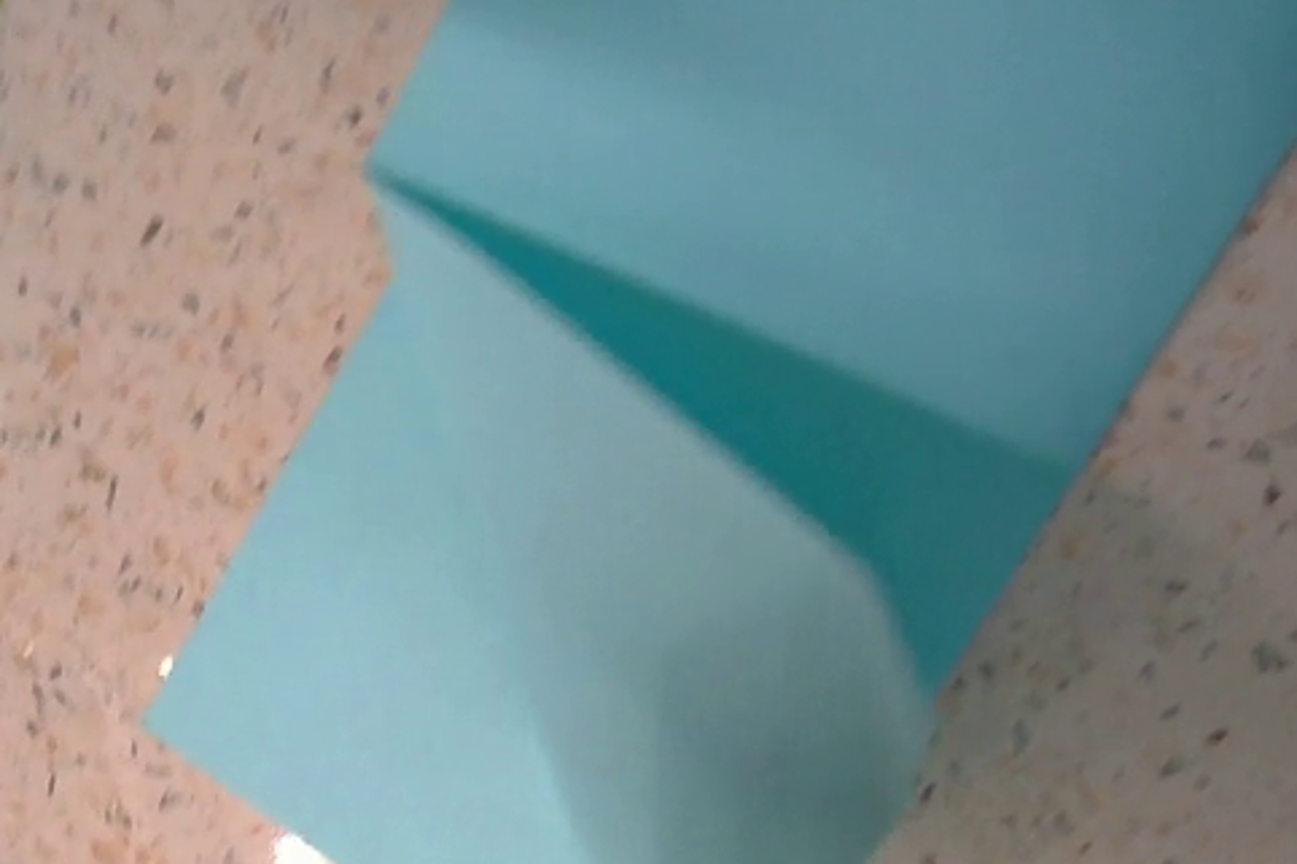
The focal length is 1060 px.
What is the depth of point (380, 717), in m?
0.154
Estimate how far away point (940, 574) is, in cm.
14.1
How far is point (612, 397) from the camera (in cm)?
14.7
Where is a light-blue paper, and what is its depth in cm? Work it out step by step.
Location: (803, 222)
Opposite edges: (395, 107), (1052, 502)
Size in pixels = √((1052 - 395)² + (502 - 107)²) = 767 px
Actual size ≈ 10.7 cm
Depth = focal length · actual size / size in pixels = 1060 · 10.7 / 767 = 14.8 cm
